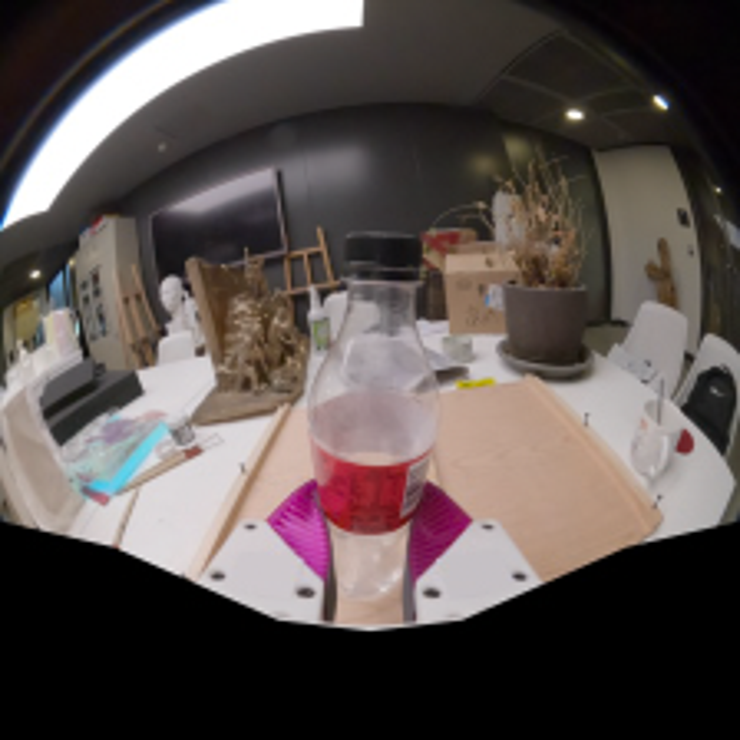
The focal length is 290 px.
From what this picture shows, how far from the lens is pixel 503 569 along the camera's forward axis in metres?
0.065

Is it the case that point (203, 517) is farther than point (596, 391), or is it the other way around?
point (596, 391)

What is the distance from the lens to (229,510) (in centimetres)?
31.8

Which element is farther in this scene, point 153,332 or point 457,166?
point 153,332

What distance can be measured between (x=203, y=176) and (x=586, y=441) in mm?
3343

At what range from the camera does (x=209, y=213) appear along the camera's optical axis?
6.896 feet

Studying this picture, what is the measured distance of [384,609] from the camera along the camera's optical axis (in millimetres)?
193

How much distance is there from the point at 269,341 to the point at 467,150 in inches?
109.22

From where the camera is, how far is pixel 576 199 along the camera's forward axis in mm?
2426

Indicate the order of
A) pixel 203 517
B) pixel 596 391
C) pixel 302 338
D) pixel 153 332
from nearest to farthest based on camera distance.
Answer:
pixel 203 517, pixel 596 391, pixel 302 338, pixel 153 332

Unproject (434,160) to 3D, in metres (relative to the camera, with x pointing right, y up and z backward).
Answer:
(0.592, 1.972, -2.156)

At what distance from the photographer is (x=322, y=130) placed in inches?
78.09

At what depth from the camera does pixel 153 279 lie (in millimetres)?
2372

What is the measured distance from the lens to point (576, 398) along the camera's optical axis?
0.473 m

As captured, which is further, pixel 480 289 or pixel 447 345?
pixel 480 289

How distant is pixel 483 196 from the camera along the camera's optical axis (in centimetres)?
229.7

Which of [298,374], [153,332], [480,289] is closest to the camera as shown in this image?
[298,374]

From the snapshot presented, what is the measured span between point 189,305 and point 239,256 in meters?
0.637

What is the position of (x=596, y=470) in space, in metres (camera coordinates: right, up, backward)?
(0.315, -0.144, -0.290)

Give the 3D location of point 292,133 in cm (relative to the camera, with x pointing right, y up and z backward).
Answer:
(-75.9, 224.0, -196.8)

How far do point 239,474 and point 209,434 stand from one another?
7.52 inches

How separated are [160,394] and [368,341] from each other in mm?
1089

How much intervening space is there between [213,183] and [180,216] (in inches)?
18.24
